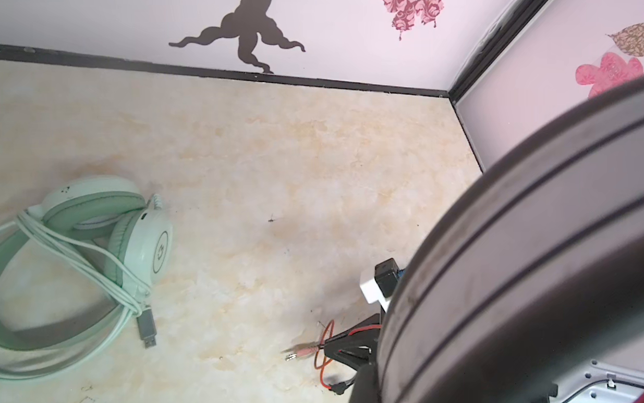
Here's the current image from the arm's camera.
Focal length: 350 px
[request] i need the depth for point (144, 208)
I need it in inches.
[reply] About 19.7 inches from the camera.
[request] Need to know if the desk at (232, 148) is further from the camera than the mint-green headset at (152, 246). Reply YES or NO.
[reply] YES
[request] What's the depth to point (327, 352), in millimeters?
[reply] 465 millimeters from the camera.
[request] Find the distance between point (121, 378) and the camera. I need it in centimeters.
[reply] That's 48.6 centimeters.
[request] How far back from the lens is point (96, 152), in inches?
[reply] Approximately 23.3 inches.
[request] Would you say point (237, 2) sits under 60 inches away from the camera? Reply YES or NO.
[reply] YES
